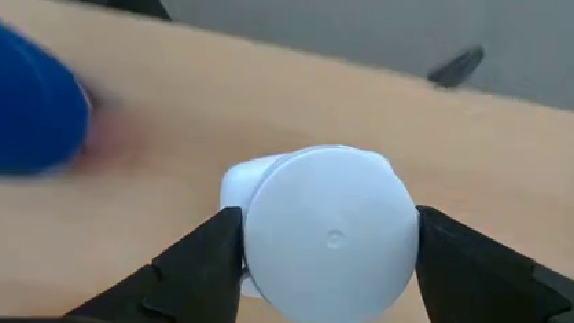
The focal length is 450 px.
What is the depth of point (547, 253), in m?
0.19
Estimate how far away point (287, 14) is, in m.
1.21
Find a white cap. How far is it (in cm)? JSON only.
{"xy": [323, 199], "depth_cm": 9.9}
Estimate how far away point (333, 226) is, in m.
0.10
